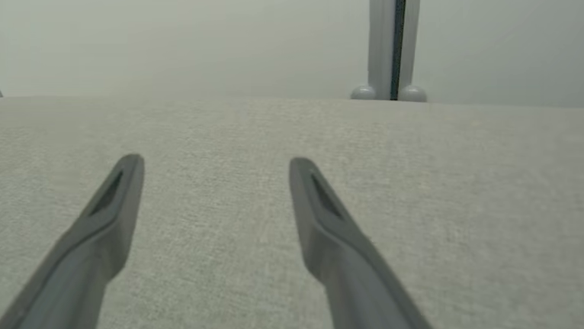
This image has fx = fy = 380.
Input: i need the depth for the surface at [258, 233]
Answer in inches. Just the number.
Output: 8.0
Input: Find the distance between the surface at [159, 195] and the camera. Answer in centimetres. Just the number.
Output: 23.5
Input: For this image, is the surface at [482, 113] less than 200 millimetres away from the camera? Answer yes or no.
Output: No.
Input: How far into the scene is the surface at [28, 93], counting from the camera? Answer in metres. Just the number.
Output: 0.865
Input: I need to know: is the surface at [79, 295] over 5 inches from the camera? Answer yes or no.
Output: No.
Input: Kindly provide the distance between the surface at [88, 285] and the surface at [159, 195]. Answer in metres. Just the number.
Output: 0.176
